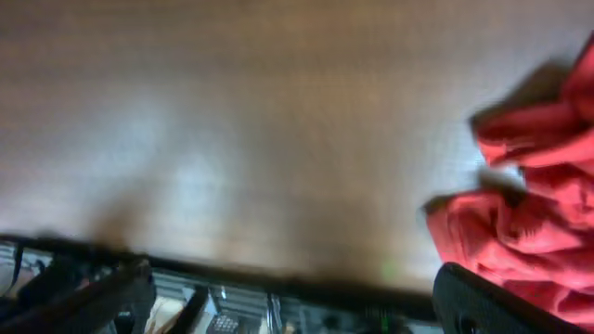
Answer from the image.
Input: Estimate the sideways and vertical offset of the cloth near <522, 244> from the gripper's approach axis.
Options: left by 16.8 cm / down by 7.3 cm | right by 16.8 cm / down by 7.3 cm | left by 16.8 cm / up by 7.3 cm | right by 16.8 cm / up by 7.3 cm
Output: right by 16.8 cm / down by 7.3 cm
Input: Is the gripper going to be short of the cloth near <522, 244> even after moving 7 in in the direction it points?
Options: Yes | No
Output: No
